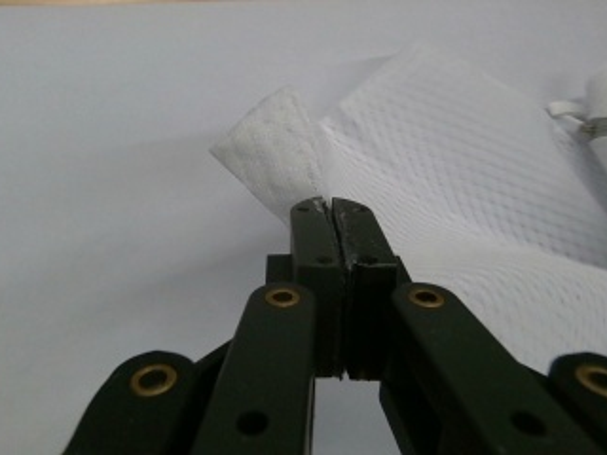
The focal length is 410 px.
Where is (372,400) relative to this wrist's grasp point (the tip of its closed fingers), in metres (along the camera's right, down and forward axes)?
(0.020, 0.063, 0.042)

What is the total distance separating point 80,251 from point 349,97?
0.540 ft

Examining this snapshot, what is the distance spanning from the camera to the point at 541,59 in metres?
0.340

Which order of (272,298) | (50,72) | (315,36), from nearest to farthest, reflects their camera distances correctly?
(272,298), (50,72), (315,36)

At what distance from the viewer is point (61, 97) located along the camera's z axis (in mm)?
184

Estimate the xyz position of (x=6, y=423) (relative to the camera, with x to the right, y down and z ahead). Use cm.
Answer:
(-8.9, 5.9, 11.8)

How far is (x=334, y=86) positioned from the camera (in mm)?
244

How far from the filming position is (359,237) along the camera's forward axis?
9.5cm

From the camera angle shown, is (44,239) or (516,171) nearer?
(44,239)

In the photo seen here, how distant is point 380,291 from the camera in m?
0.084

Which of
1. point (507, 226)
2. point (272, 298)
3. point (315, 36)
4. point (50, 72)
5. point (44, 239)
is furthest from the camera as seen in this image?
point (315, 36)

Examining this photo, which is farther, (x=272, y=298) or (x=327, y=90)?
(x=327, y=90)

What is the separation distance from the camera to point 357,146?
0.725 ft

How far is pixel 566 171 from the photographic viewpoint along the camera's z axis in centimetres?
26.2

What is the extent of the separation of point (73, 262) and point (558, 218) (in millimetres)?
245

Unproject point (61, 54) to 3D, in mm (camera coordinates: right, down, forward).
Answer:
(-119, -86, 197)

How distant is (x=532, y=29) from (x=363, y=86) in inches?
8.52

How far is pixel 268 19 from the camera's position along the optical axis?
0.258 m

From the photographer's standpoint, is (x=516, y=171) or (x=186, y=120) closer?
(x=186, y=120)

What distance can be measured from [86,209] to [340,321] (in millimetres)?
123

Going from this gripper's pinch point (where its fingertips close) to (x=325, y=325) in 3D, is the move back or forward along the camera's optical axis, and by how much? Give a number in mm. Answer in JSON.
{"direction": "back", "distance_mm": 28}

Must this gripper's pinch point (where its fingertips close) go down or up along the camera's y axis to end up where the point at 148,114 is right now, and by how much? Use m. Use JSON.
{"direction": "up", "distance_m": 0.056}

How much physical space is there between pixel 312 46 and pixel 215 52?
6.4 cm

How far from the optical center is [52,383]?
0.127 meters

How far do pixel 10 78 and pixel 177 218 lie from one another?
4.11 inches

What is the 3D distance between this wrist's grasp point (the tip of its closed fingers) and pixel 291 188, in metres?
0.031

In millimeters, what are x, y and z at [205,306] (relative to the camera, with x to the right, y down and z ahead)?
(-37, 30, 154)
